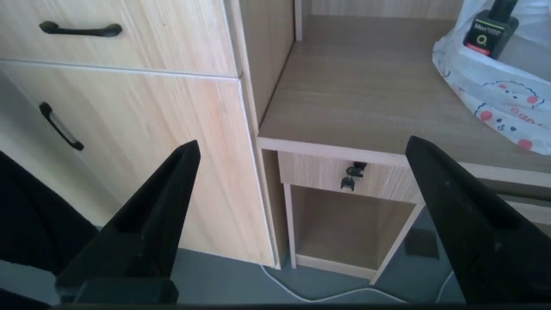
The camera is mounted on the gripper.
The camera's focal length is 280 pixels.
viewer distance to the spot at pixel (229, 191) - 25 in
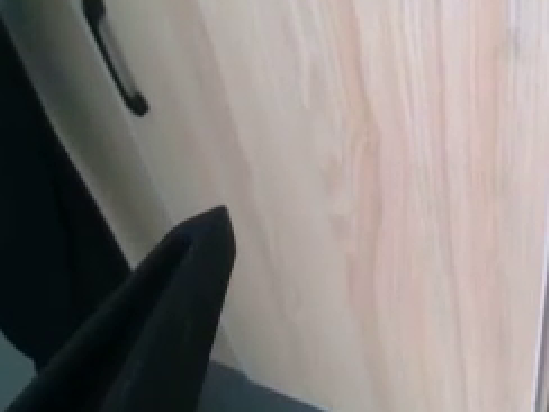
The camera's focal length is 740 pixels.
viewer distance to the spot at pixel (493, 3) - 18 in
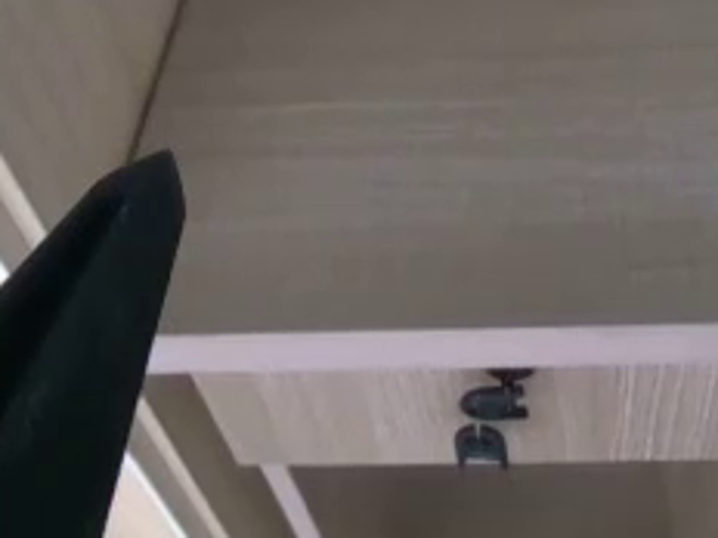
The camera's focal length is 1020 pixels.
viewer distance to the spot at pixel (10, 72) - 15 in
